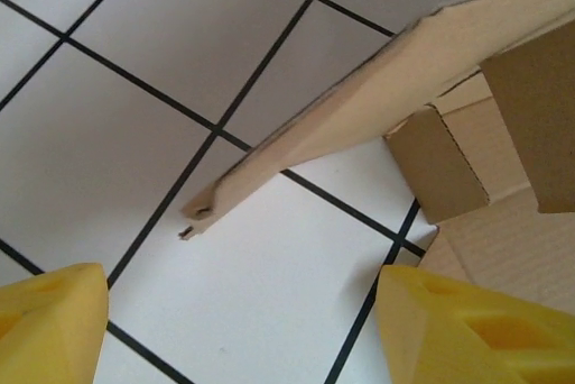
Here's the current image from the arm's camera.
> Suppose the lens faces north horizontally: is the box at (488,129) more to the west or east of the image centre?
east
> Where would the box at (488,129) land, top or bottom, once the image is given a quarter-turn counterclockwise?
top
